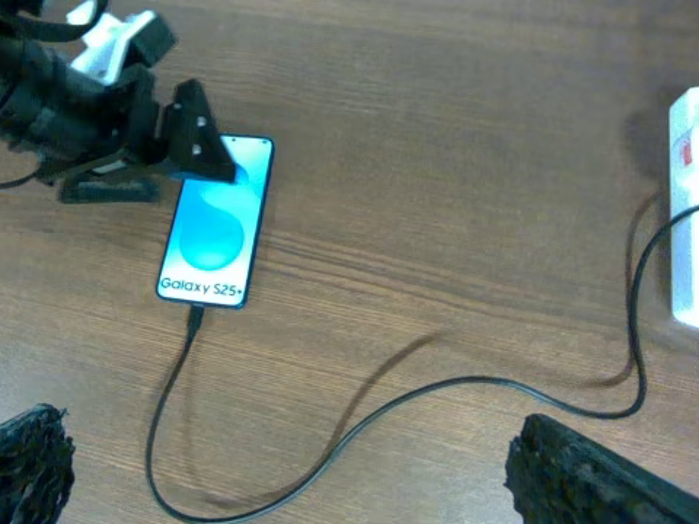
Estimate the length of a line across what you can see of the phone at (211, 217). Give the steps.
Actual span: about 7.4 cm
Endpoints: (176, 211), (259, 226)
Apparent span = sqrt((259 - 176)^2 + (226 - 211)^2) = 84 px
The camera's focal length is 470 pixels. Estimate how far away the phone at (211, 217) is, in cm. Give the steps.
Distance from the camera = focal length * actual span / apparent span = 470 * 7.4 / 84 = 41.4 cm
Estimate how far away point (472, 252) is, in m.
0.39
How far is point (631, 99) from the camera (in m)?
0.43
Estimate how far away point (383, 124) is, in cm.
43.9
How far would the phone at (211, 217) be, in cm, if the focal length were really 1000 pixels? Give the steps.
Distance from the camera = focal length * actual span / apparent span = 1000 * 7.4 / 84 = 88.1 cm
